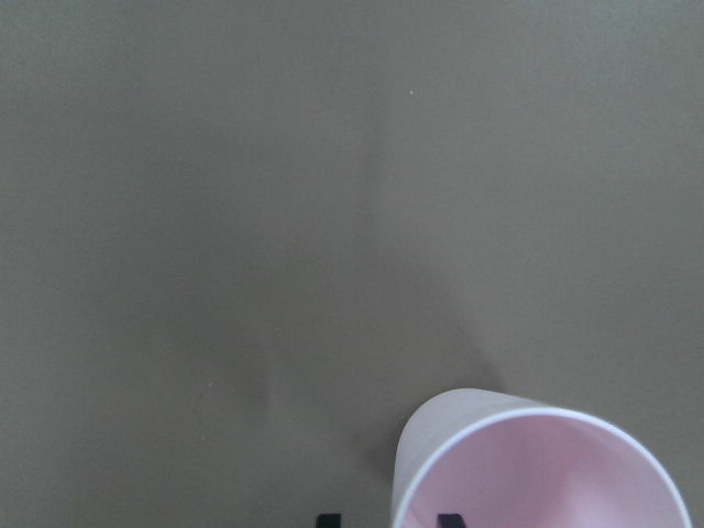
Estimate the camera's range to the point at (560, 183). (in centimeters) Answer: roughly 21.2 centimeters
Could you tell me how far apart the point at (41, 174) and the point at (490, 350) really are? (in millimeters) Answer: roughly 198 millimeters
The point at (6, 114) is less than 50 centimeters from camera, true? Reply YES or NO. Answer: YES
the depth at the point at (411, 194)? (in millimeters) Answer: roughly 211 millimeters
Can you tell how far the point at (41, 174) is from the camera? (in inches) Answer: roughly 8.3 inches
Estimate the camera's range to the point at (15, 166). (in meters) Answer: roughly 0.211 meters
